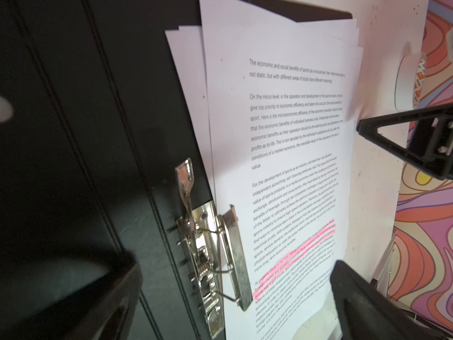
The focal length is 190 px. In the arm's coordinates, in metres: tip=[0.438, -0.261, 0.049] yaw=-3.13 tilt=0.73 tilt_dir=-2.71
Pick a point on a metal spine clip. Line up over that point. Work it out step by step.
Metal spine clip: pixel (205, 228)
Going straight down, the gripper lands at: (199, 247)
Gap right in the image ≈ 0.006 m
Gap up in the image ≈ 0.009 m
Image right, in the arm's axes = (cos(yaw), sin(yaw)) = (cos(-3.13), sin(-3.13)) = (-1.000, -0.012)
Image up, in the arm's axes = (-sin(yaw), cos(yaw)) = (0.012, -1.000)
Move = gap right × image right + gap up × image up = 0.006 × (-1.000, -0.012) + 0.009 × (0.012, -1.000) = (-0.006, -0.009) m
Target = tip + move = (0.438, -0.261) + (-0.006, -0.009) = (0.432, -0.270) m
Length of the move = √((-0.006)² + (-0.009)²) = 0.011 m
Lined up before moving (within 0.02 m)? 0.011 < 0.02, so yes
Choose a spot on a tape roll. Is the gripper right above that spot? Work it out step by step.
Tape roll: pixel (411, 75)
Going straight down, the gripper lands at: (199, 247)
Gap right in the image ≈ 0.407 m
Gap up in the image ≈ 0.150 m
Image right, in the arm's axes = (cos(yaw), sin(yaw)) = (cos(-3.13), sin(-3.13)) = (-1.000, -0.012)
Image up, in the arm's axes = (-sin(yaw), cos(yaw)) = (0.012, -1.000)
Move = gap right × image right + gap up × image up = 0.407 × (-1.000, -0.012) + 0.150 × (0.012, -1.000) = (-0.405, -0.155) m
Target = tip + move = (0.438, -0.261) + (-0.405, -0.155) = (0.033, -0.416) m
Length of the move = √((-0.405)² + (-0.155)²) = 0.434 m
Lined up (within 0.02 m)? 0.434 ≥ 0.02, so no
